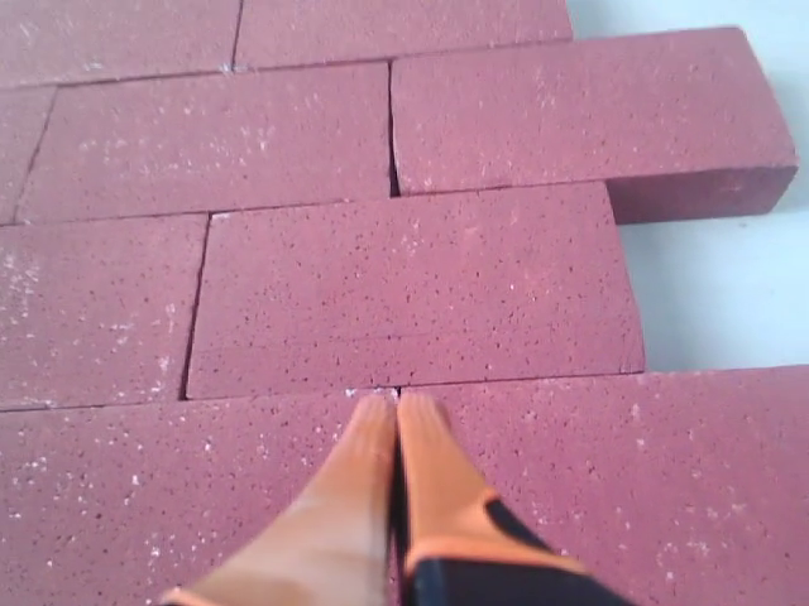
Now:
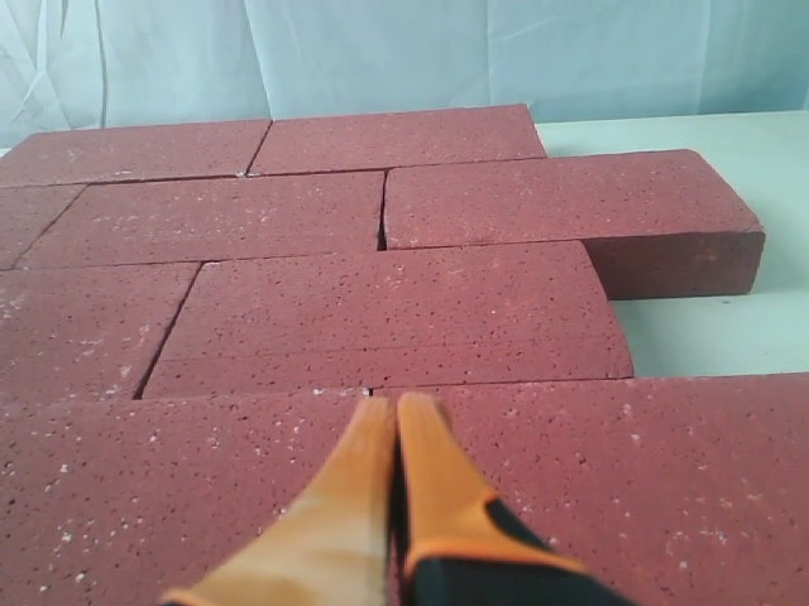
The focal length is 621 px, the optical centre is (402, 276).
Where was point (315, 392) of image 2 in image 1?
[347, 392]
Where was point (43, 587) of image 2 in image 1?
[149, 599]
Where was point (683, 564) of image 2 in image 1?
[669, 575]
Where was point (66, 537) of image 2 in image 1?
[155, 551]
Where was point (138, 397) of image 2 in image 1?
[183, 396]
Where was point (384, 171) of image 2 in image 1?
[388, 63]
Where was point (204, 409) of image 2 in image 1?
[247, 413]
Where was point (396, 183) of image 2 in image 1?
[402, 86]
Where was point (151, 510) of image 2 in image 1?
[221, 523]
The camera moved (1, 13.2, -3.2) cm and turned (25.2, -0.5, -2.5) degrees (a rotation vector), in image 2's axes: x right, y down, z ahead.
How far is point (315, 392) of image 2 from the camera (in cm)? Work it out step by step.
In image 1: (347, 392)
Lens distortion: small
With the camera's turn undone = (347, 392) rotated by (-25.2, 0.5, 2.5) degrees = (329, 720)
Disparity in y = 720 - 392 = 328 px
Pixels from centre = 720 - 276 = 444 px
Depth = (focal length * move down - pixels from centre * move ahead) / disparity = (621 * 13.2 - 444 * (-3.2)) / 328 = (8197.2 - (-1420.8)) / 328 = 9618 / 328 = 29.3 cm
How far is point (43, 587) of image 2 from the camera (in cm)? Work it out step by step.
In image 1: (149, 599)
Lens distortion: small
With the camera's turn undone = (149, 599) rotated by (-25.2, 0.5, 2.5) degrees = (15, 1067)
Disparity in y = 1067 - 587 = 480 px
Pixels from centre = 1067 - 276 = 791 px
Depth = (focal length * move down - pixels from centre * move ahead) / disparity = (621 * 13.2 - 791 * (-3.2)) / 480 = (8197.2 - (-2531.2)) / 480 = 10728.4 / 480 = 22.4 cm
